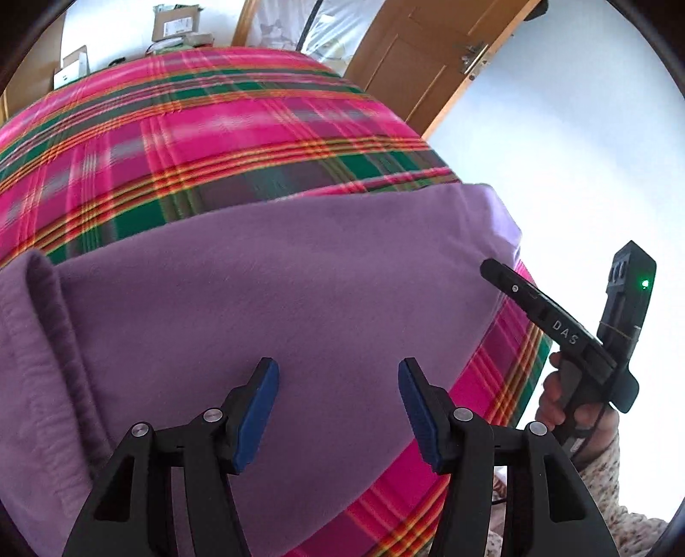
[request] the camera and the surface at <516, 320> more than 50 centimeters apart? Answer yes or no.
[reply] No
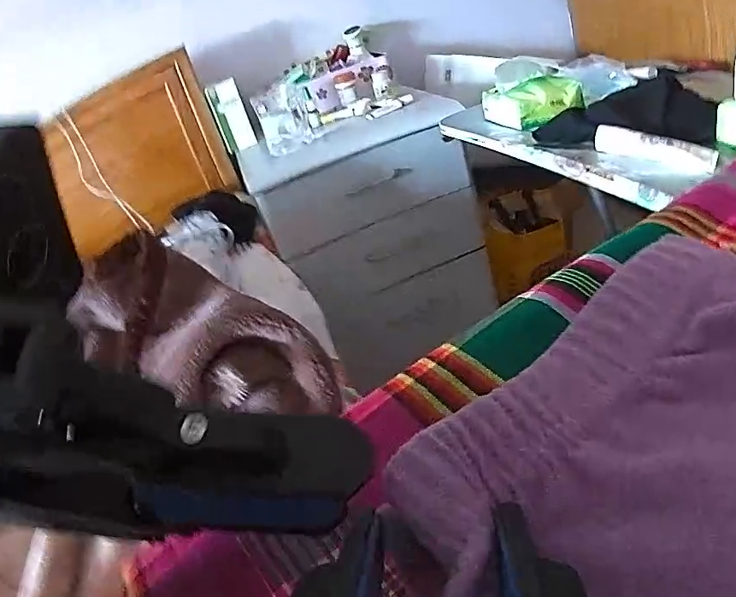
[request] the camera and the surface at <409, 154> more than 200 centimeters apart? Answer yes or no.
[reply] No
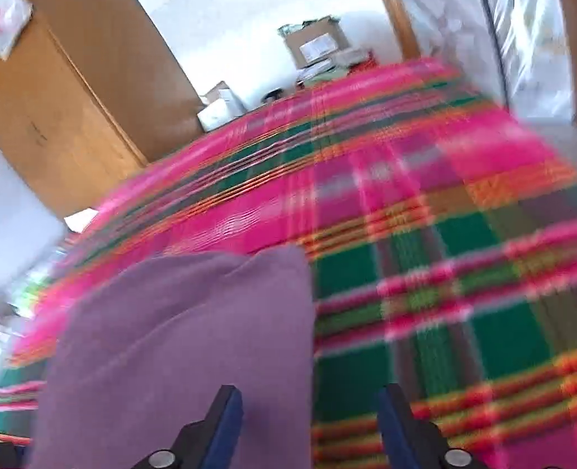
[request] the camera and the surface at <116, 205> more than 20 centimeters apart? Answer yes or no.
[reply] Yes
